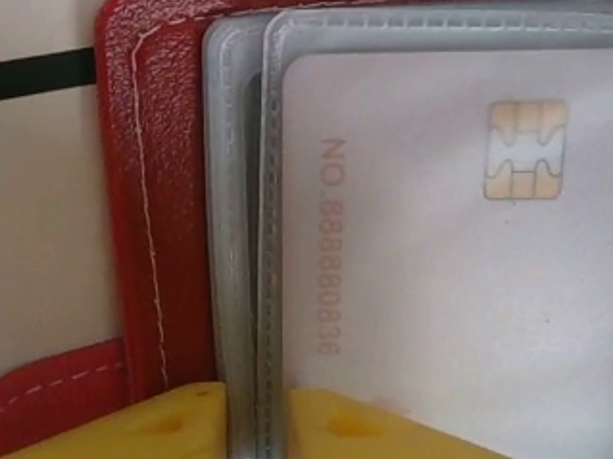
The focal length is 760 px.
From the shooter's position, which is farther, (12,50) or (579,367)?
(579,367)

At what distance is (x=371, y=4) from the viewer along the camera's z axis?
0.084 meters

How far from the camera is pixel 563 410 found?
9.9cm

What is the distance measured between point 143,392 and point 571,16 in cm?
6.7

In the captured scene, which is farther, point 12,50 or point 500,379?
point 500,379

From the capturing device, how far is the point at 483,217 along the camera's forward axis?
0.089 m

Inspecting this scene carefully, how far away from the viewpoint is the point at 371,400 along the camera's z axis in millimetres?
94

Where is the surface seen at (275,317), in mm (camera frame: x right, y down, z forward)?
(-4, 10, 91)

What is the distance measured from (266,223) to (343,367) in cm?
2.0

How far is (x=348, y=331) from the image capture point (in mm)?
91

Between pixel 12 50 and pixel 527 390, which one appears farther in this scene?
pixel 527 390

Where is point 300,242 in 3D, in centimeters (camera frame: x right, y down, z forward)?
(-0.1, 0.1, 8.6)

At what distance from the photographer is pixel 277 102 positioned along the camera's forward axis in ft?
0.267

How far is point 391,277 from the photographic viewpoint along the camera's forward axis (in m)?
0.089

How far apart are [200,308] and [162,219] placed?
0.040ft

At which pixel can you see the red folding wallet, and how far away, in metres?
(154, 181), 0.084 metres

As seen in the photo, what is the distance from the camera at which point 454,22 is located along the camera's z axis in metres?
0.083
